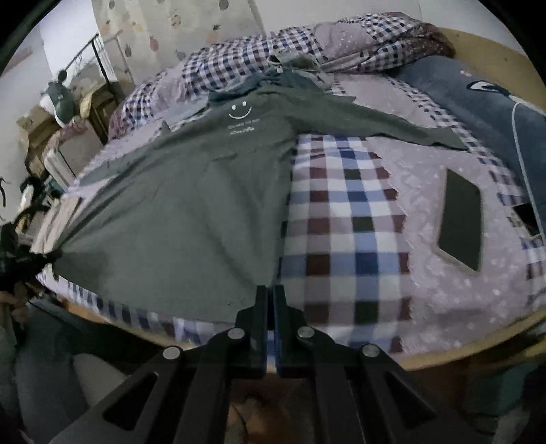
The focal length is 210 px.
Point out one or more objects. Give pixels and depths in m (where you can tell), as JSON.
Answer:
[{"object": "dark phone", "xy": [461, 219]}, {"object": "grey-green shirt", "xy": [191, 205], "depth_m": 0.285}, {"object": "rumpled checked quilt", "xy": [259, 58], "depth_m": 0.654}, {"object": "blue pillow", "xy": [478, 102]}, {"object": "bed", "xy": [345, 219], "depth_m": 0.221}]

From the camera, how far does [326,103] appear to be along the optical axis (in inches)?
15.71

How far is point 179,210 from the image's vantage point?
0.286m

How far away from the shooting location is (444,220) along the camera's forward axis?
0.189 metres

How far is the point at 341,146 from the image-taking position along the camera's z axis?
1.113ft

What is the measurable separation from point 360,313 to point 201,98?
88.9cm

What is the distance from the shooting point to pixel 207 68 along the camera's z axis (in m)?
0.695

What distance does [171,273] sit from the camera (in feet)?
0.762

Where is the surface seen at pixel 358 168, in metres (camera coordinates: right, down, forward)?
(0.128, -0.097, 0.272)

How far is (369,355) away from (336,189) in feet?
0.733

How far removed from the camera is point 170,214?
0.287 meters

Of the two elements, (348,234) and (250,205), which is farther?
(250,205)

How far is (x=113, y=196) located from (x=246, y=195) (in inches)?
13.83

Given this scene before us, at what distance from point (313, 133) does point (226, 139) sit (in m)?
0.177

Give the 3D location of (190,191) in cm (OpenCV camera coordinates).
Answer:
(-12.2, -6.8, 30.3)

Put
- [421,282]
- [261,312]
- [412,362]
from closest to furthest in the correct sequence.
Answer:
[261,312]
[412,362]
[421,282]

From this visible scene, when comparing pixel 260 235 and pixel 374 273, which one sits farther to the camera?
pixel 260 235

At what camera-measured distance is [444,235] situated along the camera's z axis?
180 millimetres
